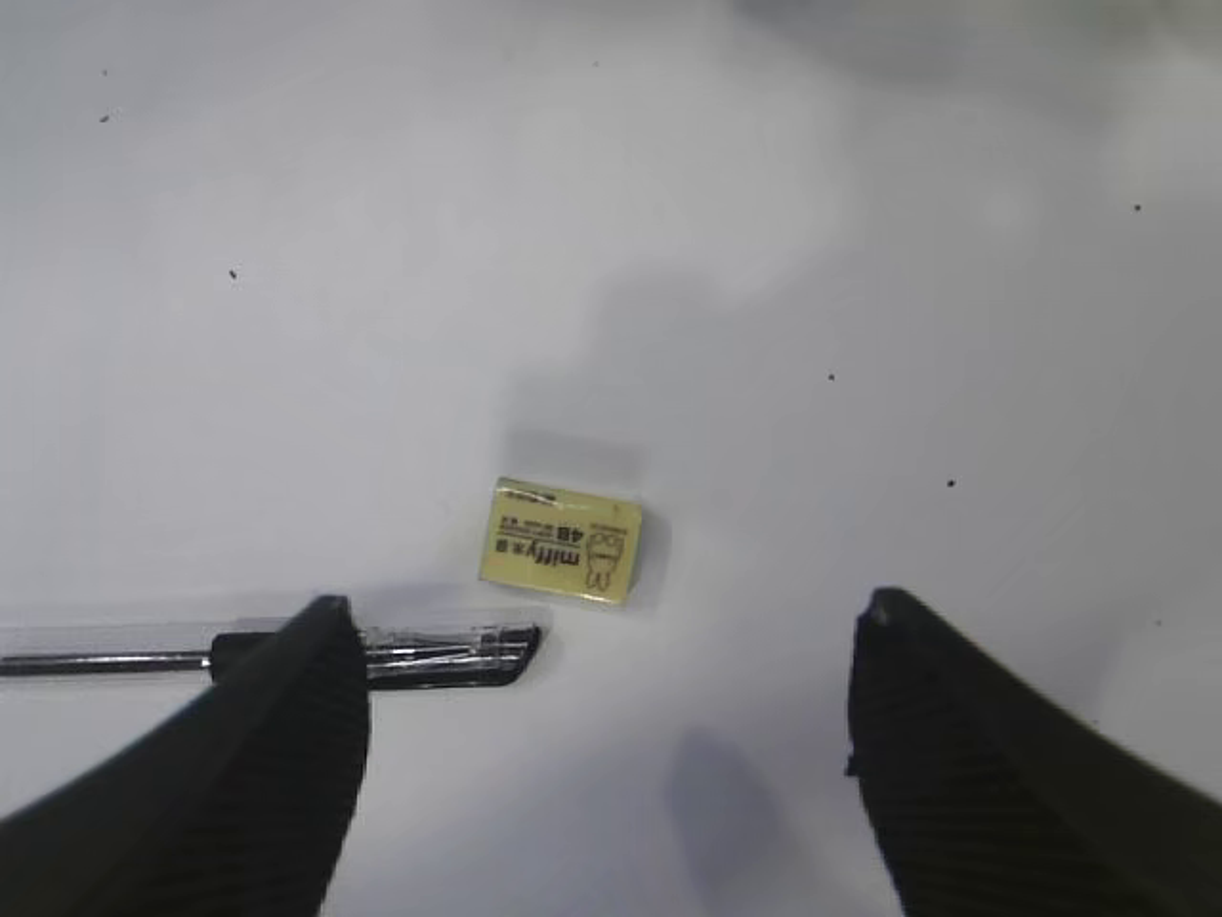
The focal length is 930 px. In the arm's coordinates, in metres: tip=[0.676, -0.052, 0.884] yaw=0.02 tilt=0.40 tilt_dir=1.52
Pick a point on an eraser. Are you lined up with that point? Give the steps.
Eraser: at (560, 543)
Going straight down, the gripper lands at: (588, 531)
Gap right in the picture ~ -0.006 m
Gap up in the picture ~ -0.002 m
Picture right, in the arm's axes = (cos(yaw), sin(yaw)) = (cos(0.02), sin(0.02)) = (1.000, 0.020)
Picture up, in the arm's axes = (-sin(yaw), cos(yaw)) = (-0.020, 1.000)
Move = gap right * picture right + gap up * picture up = -0.006 * (1.000, 0.020) + (-0.002) * (-0.020, 1.000) = (-0.006, -0.002) m
Target = tip + move = (0.676, -0.052) + (-0.006, -0.002) = (0.670, -0.054) m
Length of the move = sqrt((-0.006)**2 + (-0.002)**2) = 0.006 m
Lined up (within 0.02 m)? 0.006 < 0.02, so yes
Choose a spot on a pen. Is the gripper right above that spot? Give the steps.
Pen: at (445, 660)
Going straight down, the gripper lands at: (588, 531)
Gap right in the picture ~ -0.031 m
Gap up in the picture ~ -0.027 m
Picture right, in the arm's axes = (cos(yaw), sin(yaw)) = (cos(0.02), sin(0.02)) = (1.000, 0.020)
Picture up, in the arm's axes = (-sin(yaw), cos(yaw)) = (-0.020, 1.000)
Move = gap right * picture right + gap up * picture up = -0.031 * (1.000, 0.020) + (-0.027) * (-0.020, 1.000) = (-0.030, -0.028) m
Target = tip + move = (0.676, -0.052) + (-0.030, -0.028) = (0.646, -0.080) m
Length of the move = sqrt((-0.030)**2 + (-0.028)**2) = 0.041 m
Lined up (within 0.02 m)? 0.041 >= 0.02, so no
